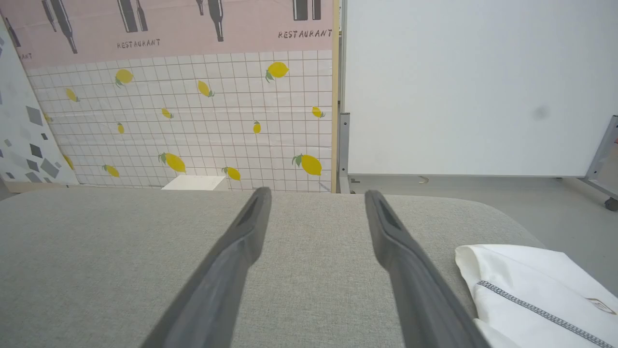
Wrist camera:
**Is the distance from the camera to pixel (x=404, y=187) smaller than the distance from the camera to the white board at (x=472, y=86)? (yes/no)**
No

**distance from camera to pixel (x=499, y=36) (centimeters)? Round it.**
Approx. 83 centimeters

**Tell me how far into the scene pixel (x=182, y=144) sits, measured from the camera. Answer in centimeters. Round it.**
Approx. 99 centimeters

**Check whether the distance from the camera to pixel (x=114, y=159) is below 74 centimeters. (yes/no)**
No

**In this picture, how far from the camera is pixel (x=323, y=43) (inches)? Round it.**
Approx. 30 inches

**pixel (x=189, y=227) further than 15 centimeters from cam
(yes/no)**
Yes

